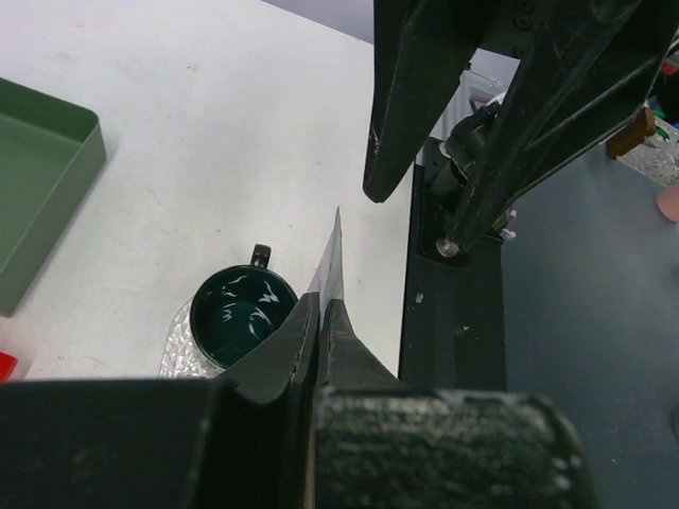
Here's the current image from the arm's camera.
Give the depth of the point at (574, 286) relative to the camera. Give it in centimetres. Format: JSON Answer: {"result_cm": 58.4}
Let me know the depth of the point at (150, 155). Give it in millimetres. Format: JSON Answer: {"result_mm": 460}
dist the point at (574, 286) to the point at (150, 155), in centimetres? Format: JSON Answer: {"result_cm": 57.7}
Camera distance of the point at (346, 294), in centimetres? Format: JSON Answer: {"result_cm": 46.5}
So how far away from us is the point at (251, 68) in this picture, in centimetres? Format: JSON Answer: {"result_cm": 56.3}
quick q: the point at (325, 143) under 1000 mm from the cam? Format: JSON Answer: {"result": true}
